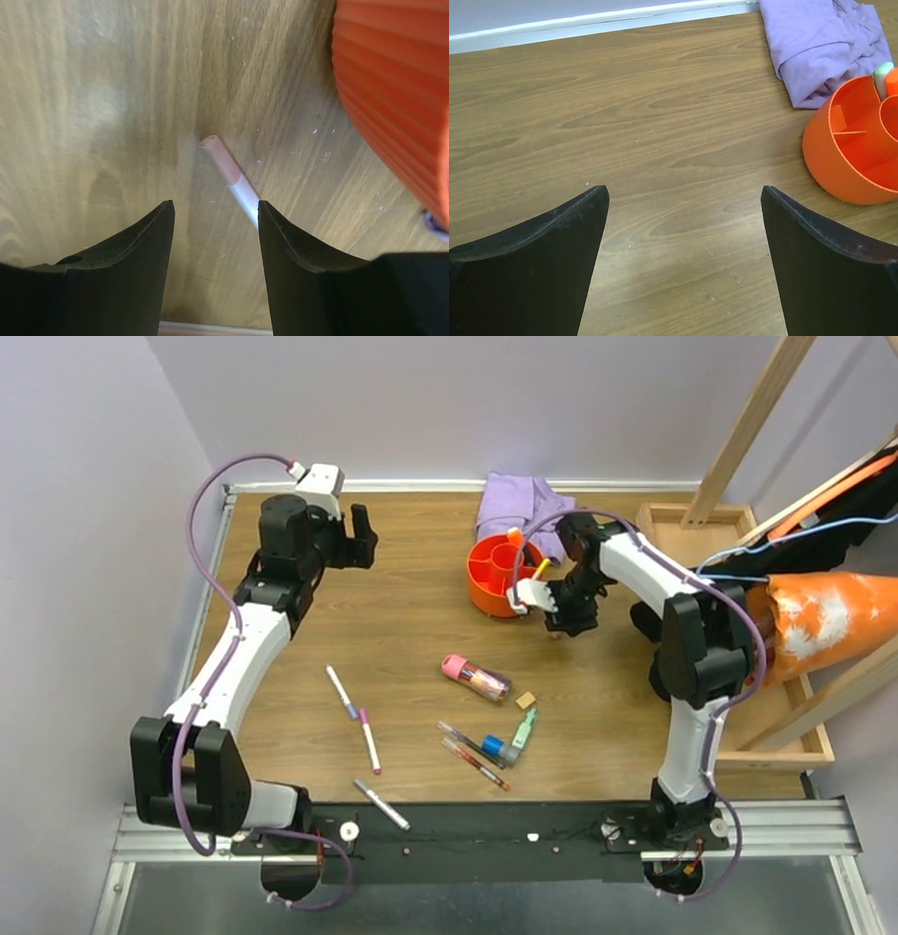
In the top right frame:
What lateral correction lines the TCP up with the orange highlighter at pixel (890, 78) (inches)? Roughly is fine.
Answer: Right by 9 inches.
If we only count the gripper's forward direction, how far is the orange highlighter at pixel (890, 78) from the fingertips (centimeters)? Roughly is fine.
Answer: 20 centimeters.
